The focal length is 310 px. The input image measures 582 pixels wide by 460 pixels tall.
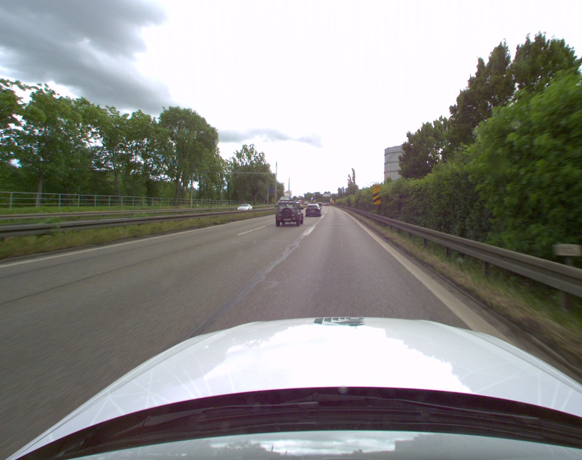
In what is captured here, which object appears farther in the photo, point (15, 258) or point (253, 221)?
point (253, 221)

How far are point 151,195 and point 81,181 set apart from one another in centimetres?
1317

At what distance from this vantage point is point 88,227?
1291 cm

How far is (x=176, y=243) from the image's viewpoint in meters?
12.9

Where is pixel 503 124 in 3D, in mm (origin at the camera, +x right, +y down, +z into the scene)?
(4008, -1958, 5095)

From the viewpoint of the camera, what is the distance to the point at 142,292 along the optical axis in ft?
19.6

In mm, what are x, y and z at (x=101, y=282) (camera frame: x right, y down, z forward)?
(-3685, 984, 6836)

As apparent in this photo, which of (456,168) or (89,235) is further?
(89,235)

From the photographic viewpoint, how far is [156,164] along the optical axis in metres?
63.5

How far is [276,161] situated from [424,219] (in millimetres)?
40663

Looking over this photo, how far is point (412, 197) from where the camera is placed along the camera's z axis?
43.8 feet

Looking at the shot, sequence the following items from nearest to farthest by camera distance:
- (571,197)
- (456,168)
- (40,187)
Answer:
(571,197) → (456,168) → (40,187)

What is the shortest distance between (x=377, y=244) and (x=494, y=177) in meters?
6.27

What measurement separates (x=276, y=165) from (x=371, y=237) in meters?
38.5

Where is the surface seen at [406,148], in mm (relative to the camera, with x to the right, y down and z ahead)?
(11551, -7973, 28304)

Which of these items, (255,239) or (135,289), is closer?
(135,289)

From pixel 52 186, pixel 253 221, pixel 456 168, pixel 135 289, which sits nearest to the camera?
pixel 135 289

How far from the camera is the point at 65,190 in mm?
41185

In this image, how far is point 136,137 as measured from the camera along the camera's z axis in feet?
145

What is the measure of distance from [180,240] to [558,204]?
514 inches

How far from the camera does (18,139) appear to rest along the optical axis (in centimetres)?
3376

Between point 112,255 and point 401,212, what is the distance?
1231 centimetres

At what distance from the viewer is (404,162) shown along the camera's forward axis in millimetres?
29108
